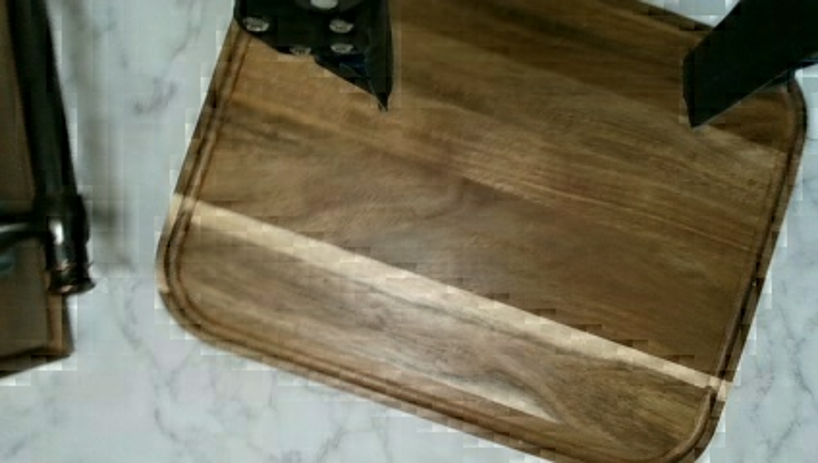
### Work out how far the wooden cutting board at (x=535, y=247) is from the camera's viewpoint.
roughly 0.401 metres

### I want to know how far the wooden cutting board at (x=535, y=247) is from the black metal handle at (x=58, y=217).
roughly 0.286 metres

